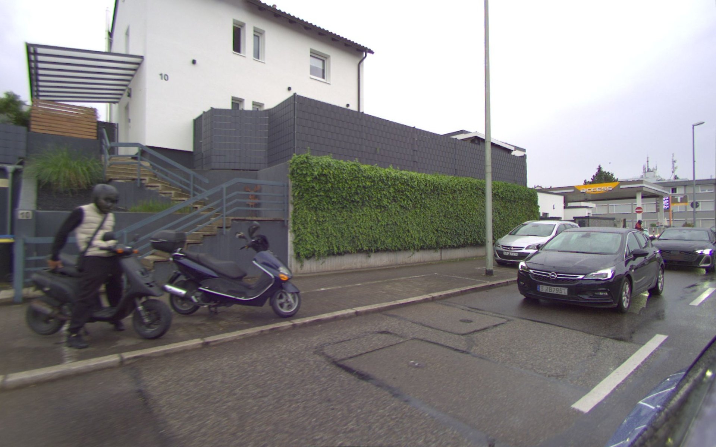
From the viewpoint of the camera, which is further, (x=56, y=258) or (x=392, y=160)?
(x=392, y=160)

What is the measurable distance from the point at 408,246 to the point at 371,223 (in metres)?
1.80

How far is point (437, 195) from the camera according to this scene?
13.0 meters

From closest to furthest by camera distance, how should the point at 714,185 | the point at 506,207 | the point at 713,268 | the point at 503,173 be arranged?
the point at 713,268
the point at 506,207
the point at 503,173
the point at 714,185

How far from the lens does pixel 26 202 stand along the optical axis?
8.14 meters

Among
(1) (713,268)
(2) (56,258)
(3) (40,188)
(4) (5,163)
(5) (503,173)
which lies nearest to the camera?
(2) (56,258)

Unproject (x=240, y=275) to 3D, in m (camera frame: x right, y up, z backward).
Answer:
(-1.63, -0.79, -5.37)

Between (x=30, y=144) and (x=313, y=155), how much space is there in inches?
309

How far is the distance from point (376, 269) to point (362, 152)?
11.8 ft

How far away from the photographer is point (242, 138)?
11.4 m

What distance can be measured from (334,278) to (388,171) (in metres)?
3.93

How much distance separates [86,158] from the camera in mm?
11072

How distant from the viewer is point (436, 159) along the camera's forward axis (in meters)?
14.1

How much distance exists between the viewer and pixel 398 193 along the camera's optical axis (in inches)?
457

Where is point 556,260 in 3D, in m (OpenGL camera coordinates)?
(3.68, -0.72, -6.69)

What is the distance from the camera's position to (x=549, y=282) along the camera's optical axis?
656 centimetres

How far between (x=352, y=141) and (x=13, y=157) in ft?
30.3

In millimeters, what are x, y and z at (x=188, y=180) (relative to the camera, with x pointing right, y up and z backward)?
(-4812, 1084, -10844)

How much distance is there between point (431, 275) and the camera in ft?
31.5

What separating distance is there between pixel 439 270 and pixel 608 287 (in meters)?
4.78

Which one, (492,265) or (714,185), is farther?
(714,185)

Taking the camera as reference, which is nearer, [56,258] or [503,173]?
[56,258]

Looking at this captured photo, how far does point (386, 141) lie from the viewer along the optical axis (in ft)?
40.9
